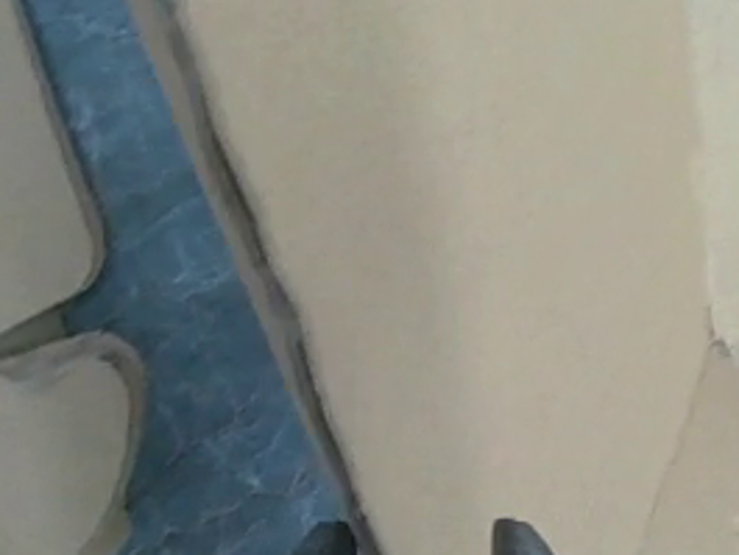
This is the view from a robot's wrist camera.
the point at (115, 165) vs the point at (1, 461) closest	point at (1, 461)
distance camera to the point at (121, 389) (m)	0.28
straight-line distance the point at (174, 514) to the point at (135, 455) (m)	0.02
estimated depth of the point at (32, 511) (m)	0.28
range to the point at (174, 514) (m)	0.31
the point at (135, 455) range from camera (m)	0.31
